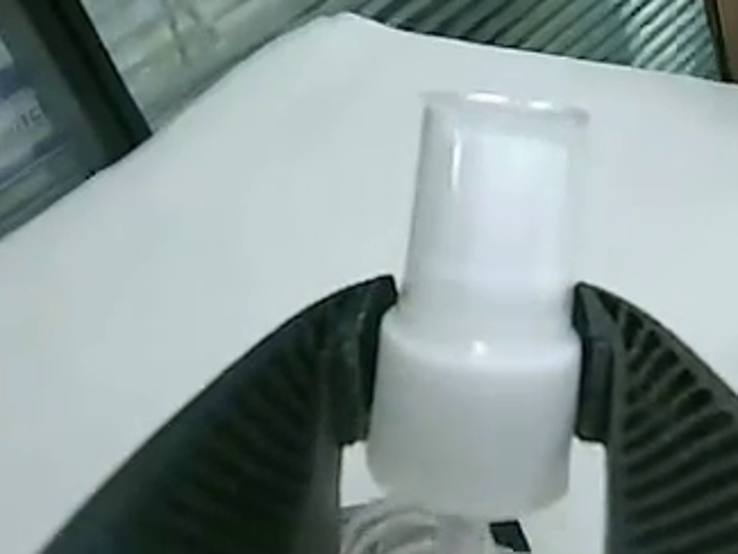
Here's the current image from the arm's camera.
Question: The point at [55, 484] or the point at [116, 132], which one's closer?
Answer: point at [55, 484]

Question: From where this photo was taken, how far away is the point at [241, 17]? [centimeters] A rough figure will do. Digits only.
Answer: 86

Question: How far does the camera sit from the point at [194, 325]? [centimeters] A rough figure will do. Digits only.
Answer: 54

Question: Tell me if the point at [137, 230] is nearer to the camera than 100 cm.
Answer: Yes

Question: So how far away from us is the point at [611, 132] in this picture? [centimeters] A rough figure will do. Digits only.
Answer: 54

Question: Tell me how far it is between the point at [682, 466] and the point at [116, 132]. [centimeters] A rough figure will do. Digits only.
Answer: 75

